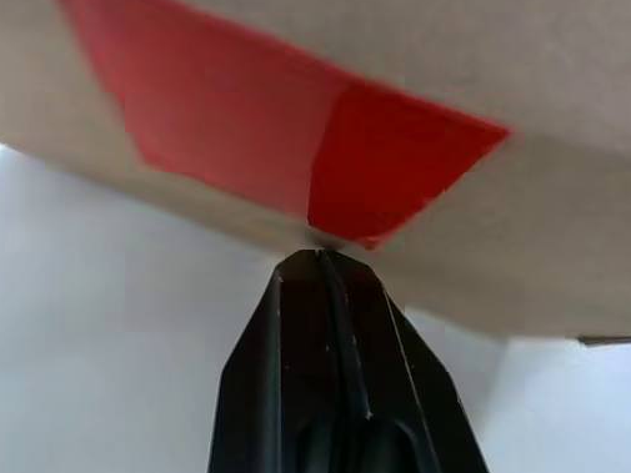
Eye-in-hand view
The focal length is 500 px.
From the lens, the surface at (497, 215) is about 66 mm away.
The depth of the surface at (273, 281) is 76 mm.
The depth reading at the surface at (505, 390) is 122 mm.
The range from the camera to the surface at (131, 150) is 79 mm.
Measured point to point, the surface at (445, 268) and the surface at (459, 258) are 6 mm apart.
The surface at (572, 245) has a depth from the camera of 66 mm.
